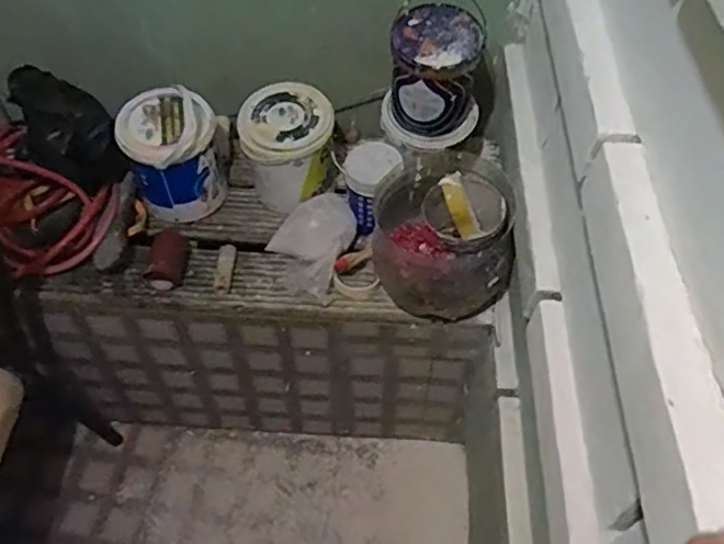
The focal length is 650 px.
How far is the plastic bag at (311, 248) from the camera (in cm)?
125.8
